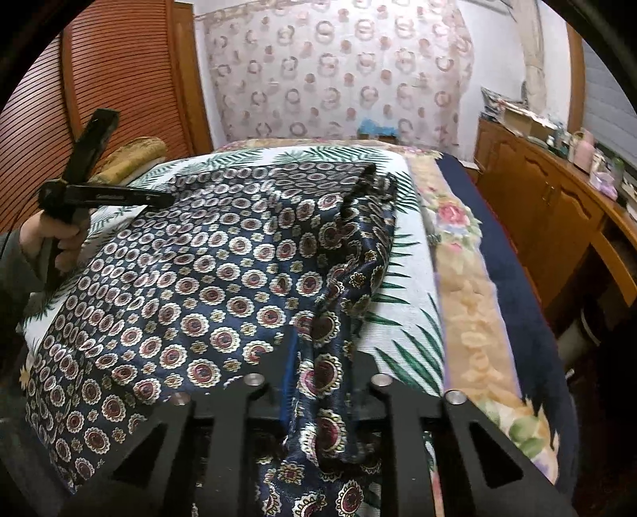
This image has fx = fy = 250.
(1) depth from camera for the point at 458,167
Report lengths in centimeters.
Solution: around 105.6 cm
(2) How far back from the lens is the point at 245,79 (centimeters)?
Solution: around 158.5 cm
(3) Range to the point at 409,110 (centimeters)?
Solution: around 152.9 cm
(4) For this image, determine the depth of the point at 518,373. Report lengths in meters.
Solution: around 0.322 m
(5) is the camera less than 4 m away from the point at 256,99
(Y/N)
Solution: Y
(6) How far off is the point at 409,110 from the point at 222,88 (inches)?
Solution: around 64.7 in
